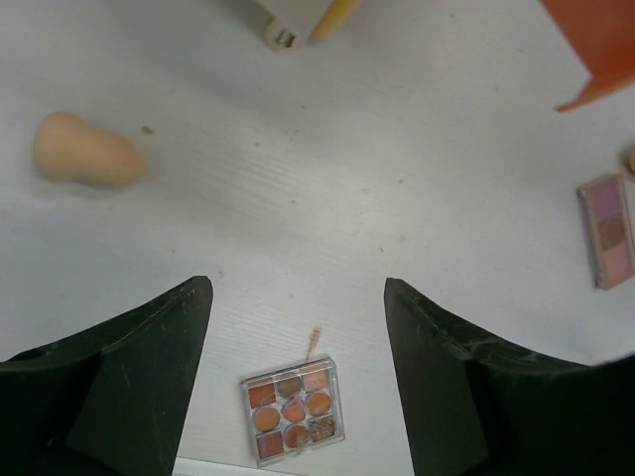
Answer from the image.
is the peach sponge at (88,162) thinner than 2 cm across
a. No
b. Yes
a.

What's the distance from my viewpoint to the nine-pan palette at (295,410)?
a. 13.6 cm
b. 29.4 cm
b.

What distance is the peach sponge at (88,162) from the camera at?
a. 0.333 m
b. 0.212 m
b.

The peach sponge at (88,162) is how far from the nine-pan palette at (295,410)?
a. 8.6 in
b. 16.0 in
a.

